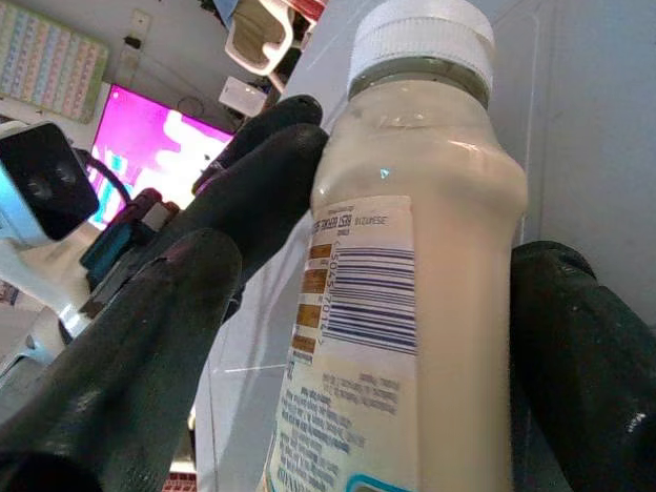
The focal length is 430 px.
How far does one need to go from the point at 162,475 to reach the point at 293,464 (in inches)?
0.92

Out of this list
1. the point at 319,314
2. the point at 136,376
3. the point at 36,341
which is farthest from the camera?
the point at 36,341

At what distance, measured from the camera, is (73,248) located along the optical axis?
0.184 metres

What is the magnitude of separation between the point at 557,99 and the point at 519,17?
4.3 cm

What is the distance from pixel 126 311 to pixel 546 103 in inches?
4.37

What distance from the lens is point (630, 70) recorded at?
3.70 inches

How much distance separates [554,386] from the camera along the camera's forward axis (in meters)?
0.070

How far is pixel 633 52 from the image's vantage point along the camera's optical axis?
0.095 m

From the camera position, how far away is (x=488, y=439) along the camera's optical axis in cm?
6.9

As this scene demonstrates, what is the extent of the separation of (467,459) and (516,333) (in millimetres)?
25

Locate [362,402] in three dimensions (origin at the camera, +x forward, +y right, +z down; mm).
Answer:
(70, 6, 26)

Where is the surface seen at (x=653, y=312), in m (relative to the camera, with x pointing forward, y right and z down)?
(0.073, 0.056, 0.012)

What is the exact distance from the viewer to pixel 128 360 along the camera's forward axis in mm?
61

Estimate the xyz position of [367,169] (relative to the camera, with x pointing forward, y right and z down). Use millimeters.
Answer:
(82, 8, -15)

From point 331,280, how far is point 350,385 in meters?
0.020

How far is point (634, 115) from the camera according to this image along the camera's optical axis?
90 millimetres

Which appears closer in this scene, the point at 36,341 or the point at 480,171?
the point at 480,171

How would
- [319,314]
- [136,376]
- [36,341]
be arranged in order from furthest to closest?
[36,341] > [319,314] > [136,376]

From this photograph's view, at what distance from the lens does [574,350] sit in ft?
0.218

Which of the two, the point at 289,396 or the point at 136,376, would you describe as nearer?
the point at 136,376

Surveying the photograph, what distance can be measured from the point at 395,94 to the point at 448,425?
0.066 m

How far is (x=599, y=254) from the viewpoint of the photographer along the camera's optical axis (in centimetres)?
8.6

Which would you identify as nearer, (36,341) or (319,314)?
(319,314)
